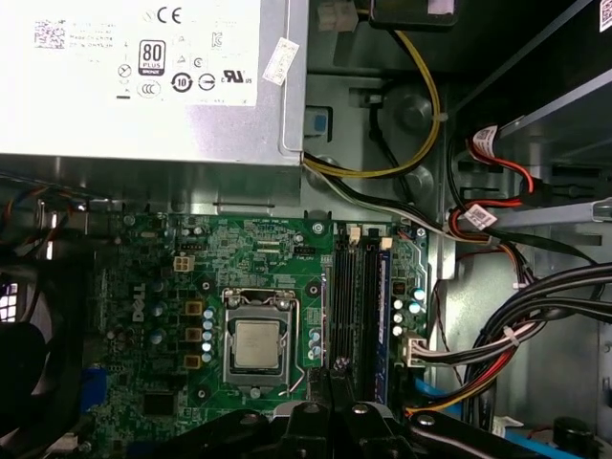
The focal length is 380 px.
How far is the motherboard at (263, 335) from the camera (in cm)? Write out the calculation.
True span ≈ 20.7 cm
Opposite edges: (100, 335), (401, 335)
Span in the image = 401 - 100 = 301 px
Depth = focal length · true span / span in the image = 380 · 20.7 / 301 = 26.1 cm
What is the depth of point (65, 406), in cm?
19.9
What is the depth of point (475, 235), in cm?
24.7
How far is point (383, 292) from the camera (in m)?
0.25
